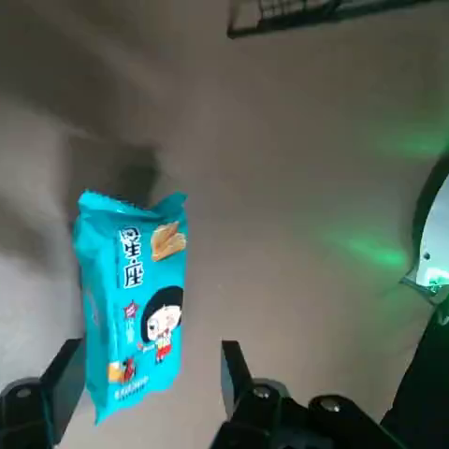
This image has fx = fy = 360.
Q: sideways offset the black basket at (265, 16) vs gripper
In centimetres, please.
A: 6 centimetres right
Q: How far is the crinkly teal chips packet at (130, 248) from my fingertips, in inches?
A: ~2 inches
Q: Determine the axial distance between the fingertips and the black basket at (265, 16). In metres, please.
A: ~0.07 metres
